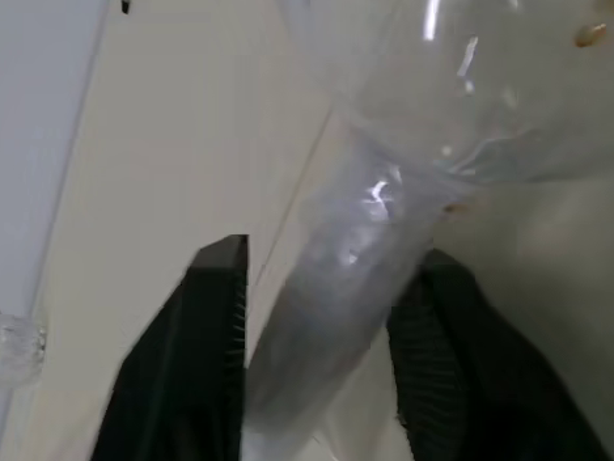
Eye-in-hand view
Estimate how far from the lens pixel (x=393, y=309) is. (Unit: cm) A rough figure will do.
8 cm
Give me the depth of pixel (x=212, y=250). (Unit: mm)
80 mm
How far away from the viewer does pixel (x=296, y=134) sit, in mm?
172 mm
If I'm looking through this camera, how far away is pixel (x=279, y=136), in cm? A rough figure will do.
18 cm
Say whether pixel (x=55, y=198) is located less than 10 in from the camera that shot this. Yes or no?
no
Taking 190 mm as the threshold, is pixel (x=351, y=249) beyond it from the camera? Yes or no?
no
